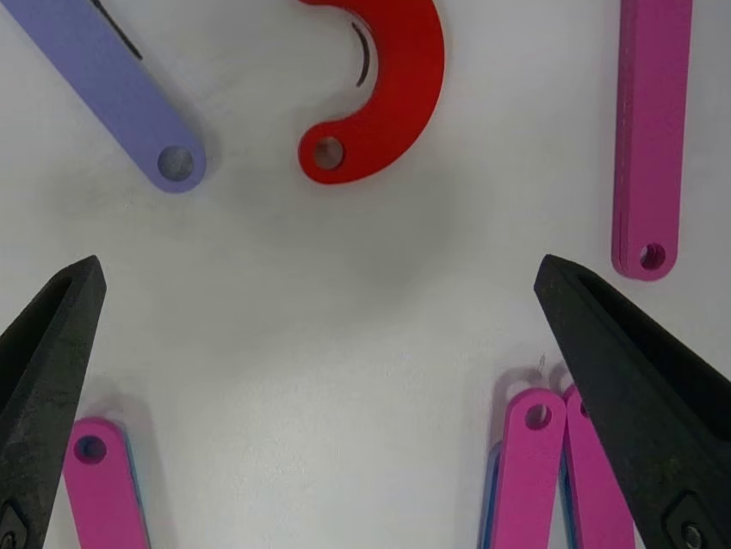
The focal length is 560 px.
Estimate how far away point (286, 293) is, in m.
0.177
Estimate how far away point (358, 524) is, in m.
0.198
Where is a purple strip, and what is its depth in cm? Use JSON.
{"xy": [83, 46], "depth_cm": 14.9}
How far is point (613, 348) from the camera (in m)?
0.092
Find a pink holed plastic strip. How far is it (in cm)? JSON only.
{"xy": [106, 509], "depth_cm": 17.5}
